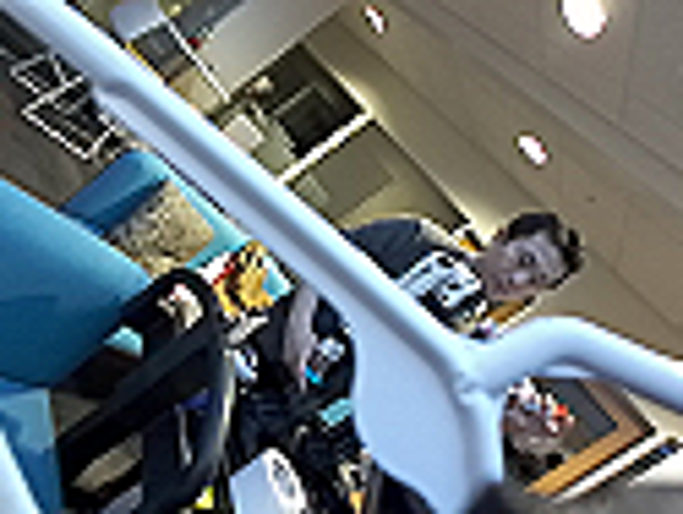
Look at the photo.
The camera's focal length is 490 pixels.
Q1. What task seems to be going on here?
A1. No clear task is visible.

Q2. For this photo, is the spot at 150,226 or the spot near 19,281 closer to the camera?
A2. That's the spot near 19,281.

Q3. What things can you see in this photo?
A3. I can see a pale blue-white tubular frame, a person in a dark printed T-shirt, blue seat-like furniture, a patterned cushion-like item, a black curved object, ceiling lights and assorted clutter.

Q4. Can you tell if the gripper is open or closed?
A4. No, I can't make out the gripper's jaws clearly enough to say whether it is open or closed.

